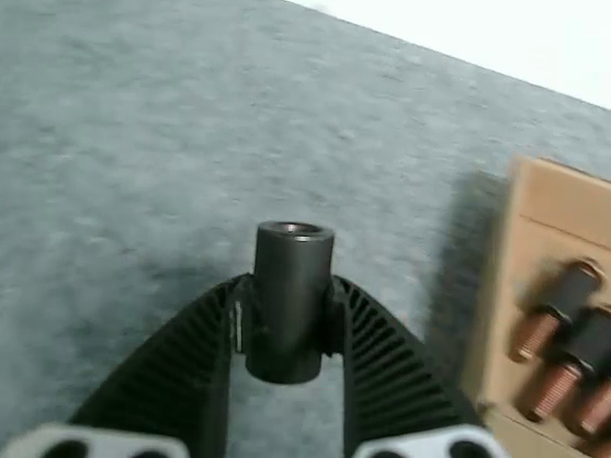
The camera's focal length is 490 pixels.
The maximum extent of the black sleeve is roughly four centimetres.
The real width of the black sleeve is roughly two centimetres.
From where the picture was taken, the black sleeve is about twelve centimetres away.
